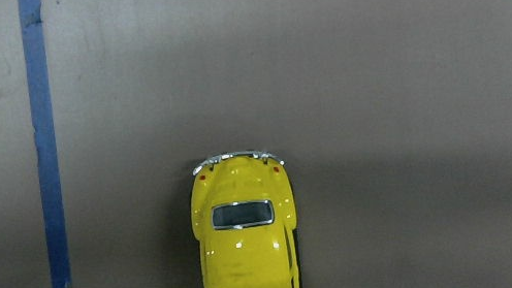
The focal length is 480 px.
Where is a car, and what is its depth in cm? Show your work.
Position in the image: (243, 203)
Edge pixels: (201, 273), (299, 261)
Apparent size = √((299 − 201)² + (273 − 261)²) = 99 px
True size ≈ 4.1 cm
Distance = focal length × true size ÷ apparent size = 480 × 4.1 ÷ 99 = 19.9 cm
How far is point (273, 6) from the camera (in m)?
0.218
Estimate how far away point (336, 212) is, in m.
0.226
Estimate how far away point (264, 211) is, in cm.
19.6
